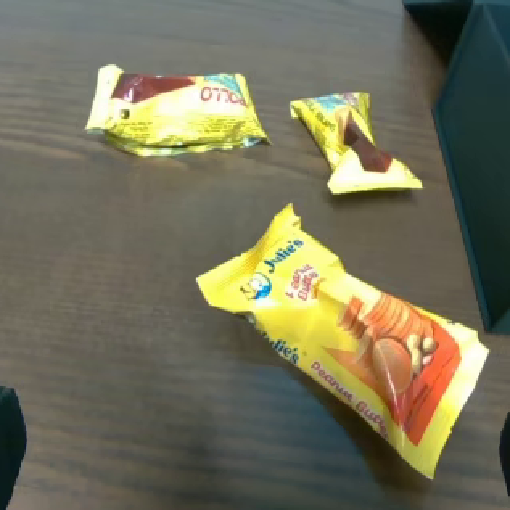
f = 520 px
(1) how wide the yellow Apollo cake packet @ (161,113) is in centimeters?
Solution: Just about 4.6 centimetres.
(2) Compute the real length of the yellow Apollo cake packet @ (161,113). [centimeters]
Solution: 9.7 centimetres or so.
(3) Tell me how far into the scene the yellow Apollo cake packet @ (161,113) sits, measured from the camera. [centimeters]
Solution: The camera is 29.9 centimetres from the yellow Apollo cake packet @ (161,113).
